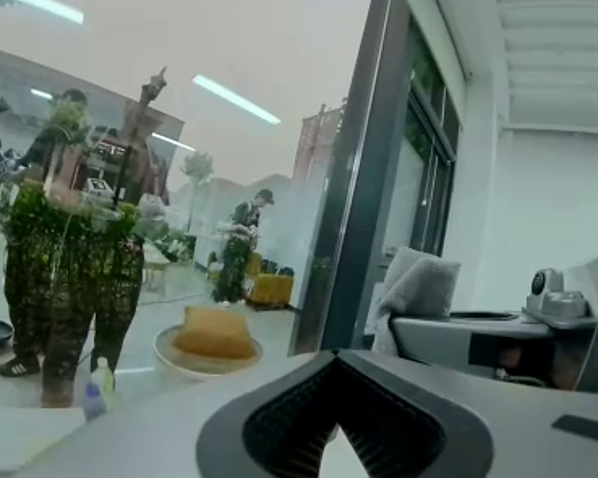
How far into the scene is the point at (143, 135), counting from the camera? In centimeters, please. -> Roughly 57.9 cm
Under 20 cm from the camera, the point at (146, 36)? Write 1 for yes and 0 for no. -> 0
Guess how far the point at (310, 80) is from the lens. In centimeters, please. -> Roughly 85.3 cm
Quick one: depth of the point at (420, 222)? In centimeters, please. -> Roughly 125.2 cm
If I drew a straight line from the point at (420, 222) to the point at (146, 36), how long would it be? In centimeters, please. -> Roughly 142.2 cm
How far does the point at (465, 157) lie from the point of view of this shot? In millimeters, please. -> Roughly 1337 mm
